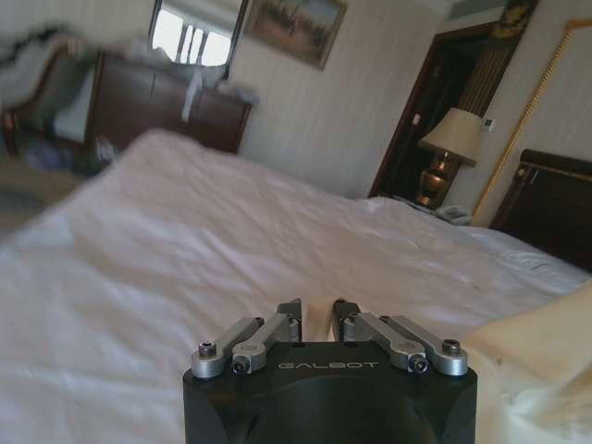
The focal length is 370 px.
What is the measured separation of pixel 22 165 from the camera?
95.55 inches

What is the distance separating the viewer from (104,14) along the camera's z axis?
294.2 centimetres

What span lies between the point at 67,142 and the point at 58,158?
0.67 meters

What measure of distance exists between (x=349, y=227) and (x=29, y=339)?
3.429 feet

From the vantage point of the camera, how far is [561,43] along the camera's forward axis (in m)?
2.27

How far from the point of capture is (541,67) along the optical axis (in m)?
2.37

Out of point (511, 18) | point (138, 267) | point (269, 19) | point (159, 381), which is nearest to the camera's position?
point (159, 381)

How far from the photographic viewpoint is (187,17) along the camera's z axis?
120.21 inches

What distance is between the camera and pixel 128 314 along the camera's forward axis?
407mm

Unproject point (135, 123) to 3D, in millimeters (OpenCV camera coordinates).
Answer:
(-1274, -813, 2842)

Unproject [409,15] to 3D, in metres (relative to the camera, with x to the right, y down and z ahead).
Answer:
(1.078, -2.056, 3.510)

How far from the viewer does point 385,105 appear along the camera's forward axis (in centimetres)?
377.4

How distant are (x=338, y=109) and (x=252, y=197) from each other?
2850 mm

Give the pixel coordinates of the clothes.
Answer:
(546, 371)

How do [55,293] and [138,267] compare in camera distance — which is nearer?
[55,293]

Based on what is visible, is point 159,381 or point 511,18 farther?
point 511,18

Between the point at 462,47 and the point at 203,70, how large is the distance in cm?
238.4

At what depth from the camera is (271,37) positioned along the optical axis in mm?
3291
